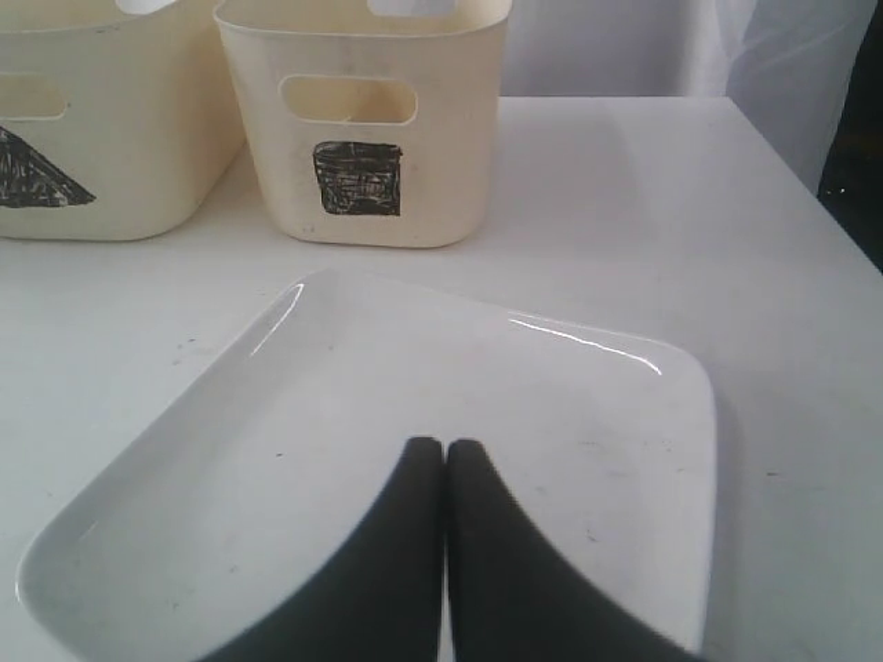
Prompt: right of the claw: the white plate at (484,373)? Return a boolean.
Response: true

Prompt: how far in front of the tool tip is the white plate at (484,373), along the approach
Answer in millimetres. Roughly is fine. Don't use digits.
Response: two hundred thirty-two millimetres

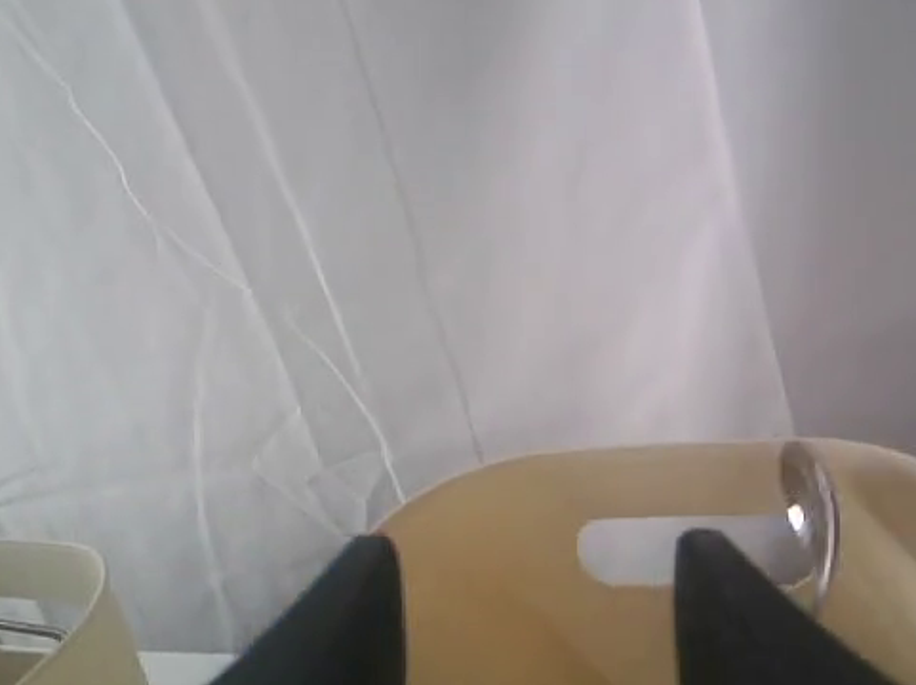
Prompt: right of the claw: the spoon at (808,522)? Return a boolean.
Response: true

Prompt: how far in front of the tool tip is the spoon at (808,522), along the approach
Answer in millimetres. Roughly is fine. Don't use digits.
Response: one hundred thirty millimetres

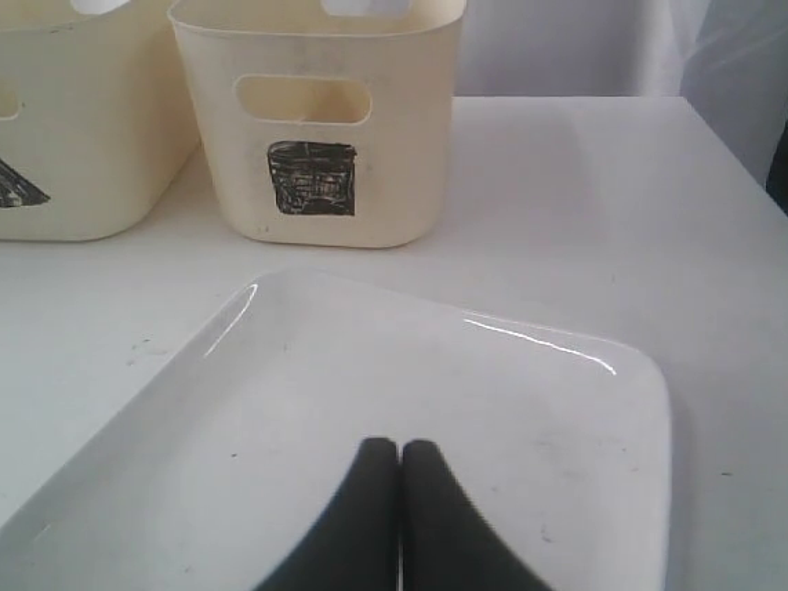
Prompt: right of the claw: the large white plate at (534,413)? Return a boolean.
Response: true

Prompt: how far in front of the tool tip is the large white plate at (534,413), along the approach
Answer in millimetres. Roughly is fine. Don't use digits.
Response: two hundred one millimetres

